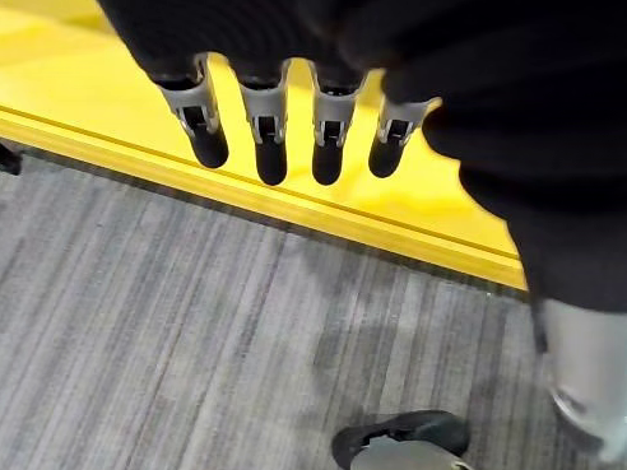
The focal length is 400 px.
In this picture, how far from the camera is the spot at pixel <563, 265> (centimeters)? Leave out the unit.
12
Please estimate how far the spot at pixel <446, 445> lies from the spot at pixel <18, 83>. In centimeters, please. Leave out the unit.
71
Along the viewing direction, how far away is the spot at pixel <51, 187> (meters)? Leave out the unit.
0.68
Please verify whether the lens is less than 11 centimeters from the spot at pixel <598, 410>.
no
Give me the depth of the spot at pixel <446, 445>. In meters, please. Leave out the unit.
0.53
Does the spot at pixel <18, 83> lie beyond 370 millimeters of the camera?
yes
